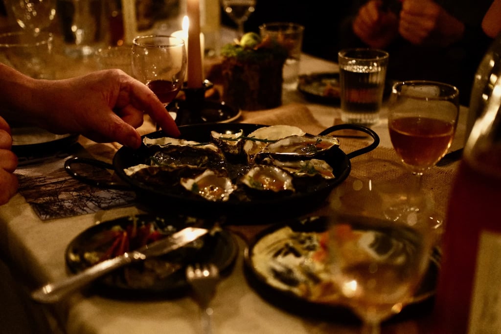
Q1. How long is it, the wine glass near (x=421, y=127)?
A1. 16 centimeters.

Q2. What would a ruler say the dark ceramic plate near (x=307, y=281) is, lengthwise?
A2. 20 centimeters.

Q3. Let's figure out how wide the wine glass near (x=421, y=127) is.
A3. 8 centimeters.

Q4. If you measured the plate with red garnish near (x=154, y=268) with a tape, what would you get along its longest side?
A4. 18 centimeters.

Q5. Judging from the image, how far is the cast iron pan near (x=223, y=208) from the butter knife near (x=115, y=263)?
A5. 16 centimeters.

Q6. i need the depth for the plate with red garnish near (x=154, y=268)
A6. 82 centimeters.

